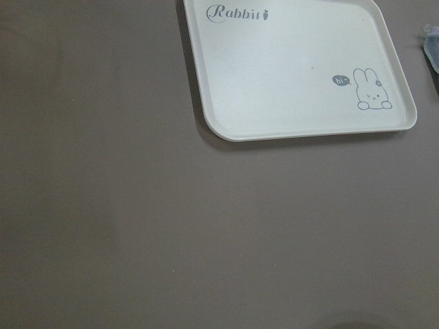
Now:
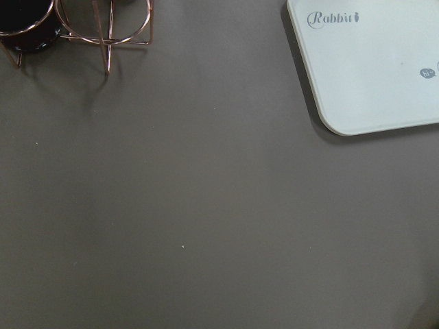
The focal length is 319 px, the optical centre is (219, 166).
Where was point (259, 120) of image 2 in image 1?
[130, 119]
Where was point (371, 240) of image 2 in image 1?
[253, 263]
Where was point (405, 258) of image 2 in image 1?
[292, 285]
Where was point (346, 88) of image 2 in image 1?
[243, 90]
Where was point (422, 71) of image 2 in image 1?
[335, 78]
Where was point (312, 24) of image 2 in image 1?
[211, 17]
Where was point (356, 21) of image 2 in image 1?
[264, 19]
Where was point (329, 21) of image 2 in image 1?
[233, 16]
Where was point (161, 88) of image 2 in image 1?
[8, 74]
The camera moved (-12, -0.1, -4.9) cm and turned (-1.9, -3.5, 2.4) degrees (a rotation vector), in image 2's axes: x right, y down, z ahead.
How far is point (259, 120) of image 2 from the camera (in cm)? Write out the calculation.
In image 1: (130, 119)
Lens distortion: small
Corrected for the turn = (130, 119) rotated by (1.9, 3.5, -2.4) degrees = (148, 112)
Parallax in x = 148 - 259 = -111 px
Pixels from centre = 148 - 219 = -71 px
Depth = (focal length * move right - pixels from centre * move ahead) / parallax = (319 * (-12) - (-71) * (-4.9)) / (-111) = (-3828 - 347.9) / (-111) = -4175.9 / (-111) = 37.6 cm
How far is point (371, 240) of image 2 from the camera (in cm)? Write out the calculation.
In image 1: (253, 263)
Lens distortion: small
Corrected for the turn = (253, 263) rotated by (1.9, 3.5, -2.4) degrees = (276, 250)
Parallax in x = 276 - 371 = -95 px
Pixels from centre = 276 - 219 = 57 px
Depth = (focal length * move right - pixels from centre * move ahead) / parallax = (319 * (-12) - 57 * (-4.9)) / (-95) = (-3828 - (-279.3)) / (-95) = -3548.7 / (-95) = 37.4 cm
